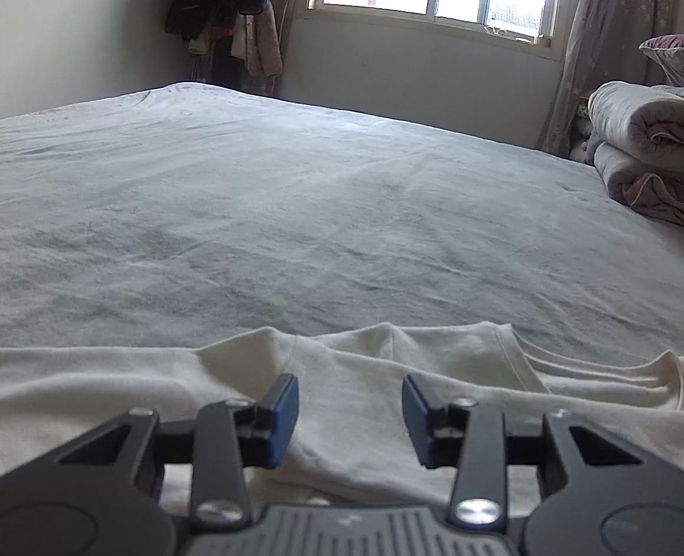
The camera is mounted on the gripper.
How far from the camera would you say point (655, 390) is?
Answer: That's 0.230 m.
As seen in the photo, which lies farther from the camera: the cream shirt at (355, 413) or the grey bed at (266, 218)?
Answer: The farther one is the grey bed.
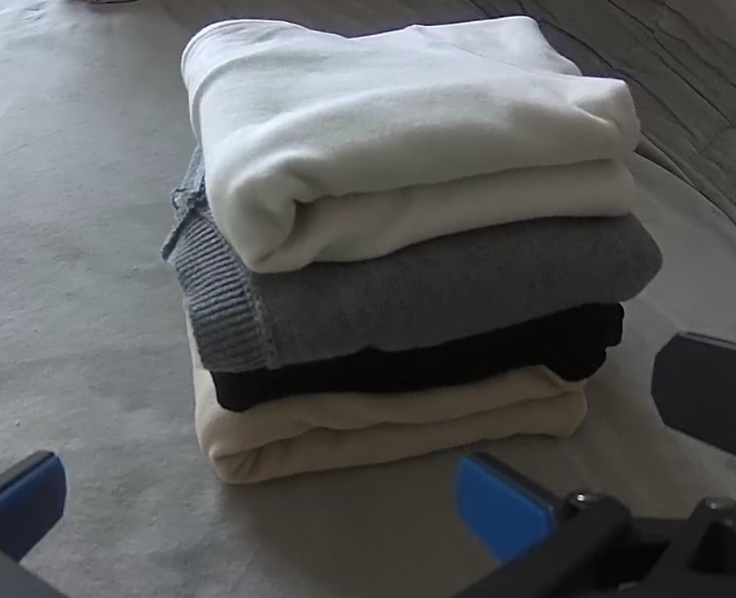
How far from the camera would you say the black garment at (429, 358) is?
Answer: That's 0.253 m.
As seen in the photo, which lies farther from the camera: the white garment at (398, 131) or the beige garment at (390, 424)?
Answer: The farther one is the beige garment.
